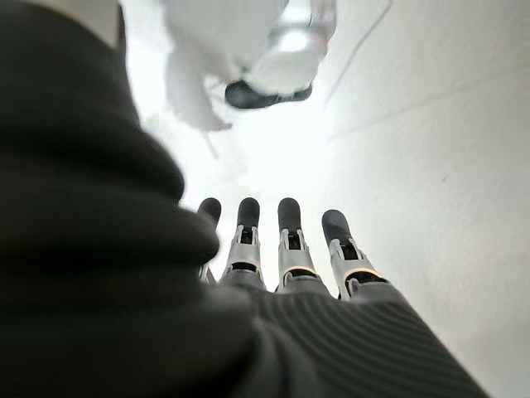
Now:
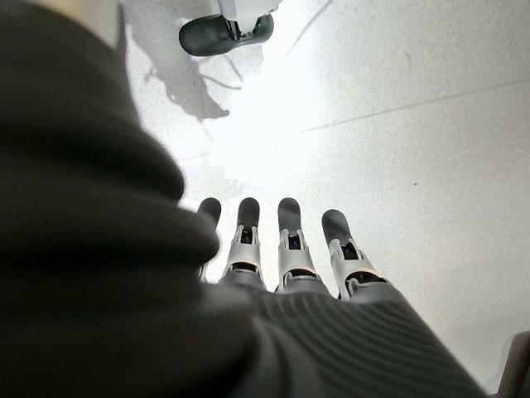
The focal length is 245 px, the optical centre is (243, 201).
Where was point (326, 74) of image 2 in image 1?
[336, 83]
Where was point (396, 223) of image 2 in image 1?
[428, 221]
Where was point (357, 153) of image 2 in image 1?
[377, 155]
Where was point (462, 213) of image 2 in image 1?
[498, 203]
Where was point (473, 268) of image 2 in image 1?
[518, 259]
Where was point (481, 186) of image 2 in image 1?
[514, 173]
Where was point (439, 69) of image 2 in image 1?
[451, 62]
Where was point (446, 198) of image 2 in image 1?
[479, 190]
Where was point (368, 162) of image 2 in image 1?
[390, 163]
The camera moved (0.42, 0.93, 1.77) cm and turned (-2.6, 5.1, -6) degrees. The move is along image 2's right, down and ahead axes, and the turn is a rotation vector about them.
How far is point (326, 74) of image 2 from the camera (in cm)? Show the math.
In image 1: (336, 83)
Lens distortion: small
With the camera's turn undone = (336, 83) rotated by (2.6, -5.1, 6) degrees = (326, 82)
Parallax in y = 82 - 74 = 8 px, too small to triangulate
Depth by eye: about 51.4 cm
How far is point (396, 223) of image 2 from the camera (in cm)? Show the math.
In image 1: (428, 221)
Lens distortion: small
With the camera's turn undone = (428, 221) rotated by (2.6, -5.1, 6) degrees = (393, 226)
Parallax in x = 393 - 396 = -3 px, too small to triangulate
Depth by eye: about 63.8 cm
